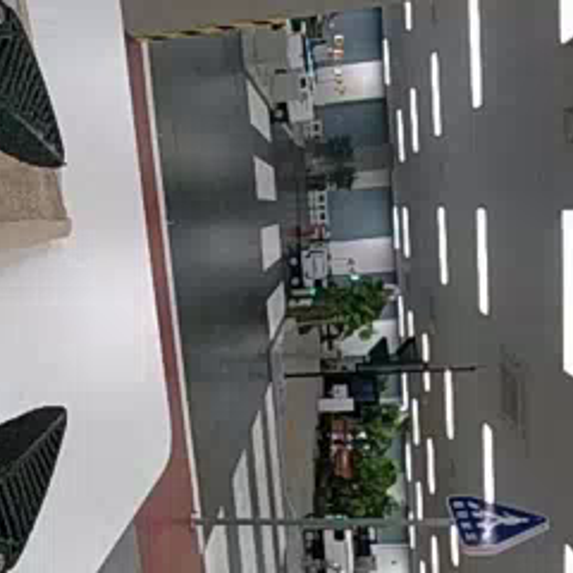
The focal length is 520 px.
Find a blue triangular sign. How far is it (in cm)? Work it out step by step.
Location: (495, 526)
Endpoints: (457, 526), (547, 526)
Apparent size = 547 − 457 = 90 px
True size ≈ 47.7 cm
Depth = focal length × true size ÷ apparent size = 520 × 47.7 ÷ 90 = 275.6 cm
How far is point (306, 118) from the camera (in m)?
8.955
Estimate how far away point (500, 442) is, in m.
6.121
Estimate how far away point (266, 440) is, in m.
5.919
